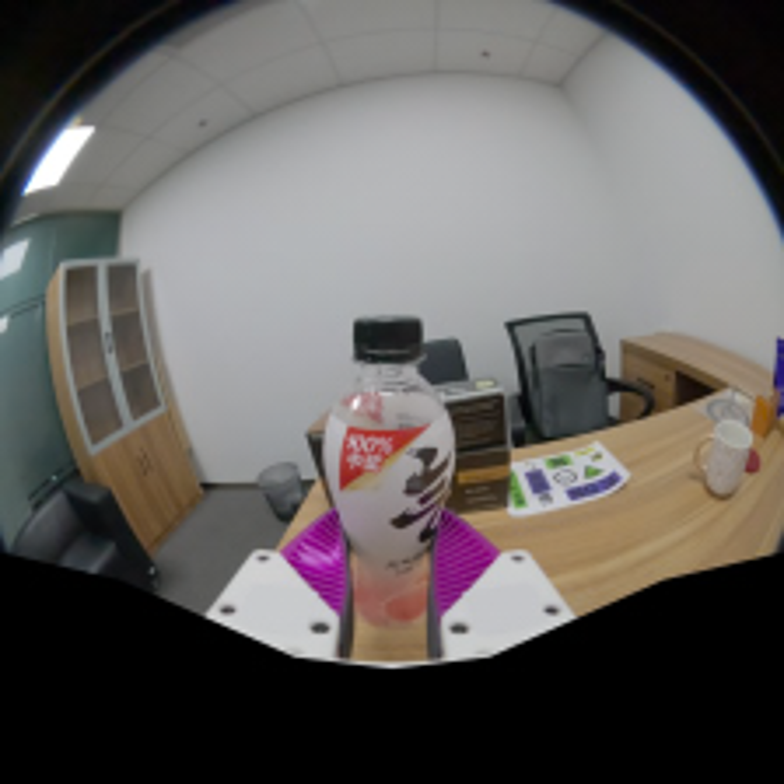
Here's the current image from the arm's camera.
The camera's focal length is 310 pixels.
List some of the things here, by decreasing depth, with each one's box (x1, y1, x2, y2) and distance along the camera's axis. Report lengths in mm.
1. gray trash bin: [256, 462, 304, 522]; 1530 mm
2. black mesh office chair: [420, 336, 469, 385]; 1338 mm
3. black mesh office chair: [504, 312, 654, 444]; 999 mm
4. dark brown box: [304, 413, 332, 504]; 404 mm
5. colorful sticker sheet: [508, 441, 630, 518]; 388 mm
6. dark brown box: [448, 444, 511, 514]; 372 mm
7. dark brown box: [434, 378, 508, 452]; 353 mm

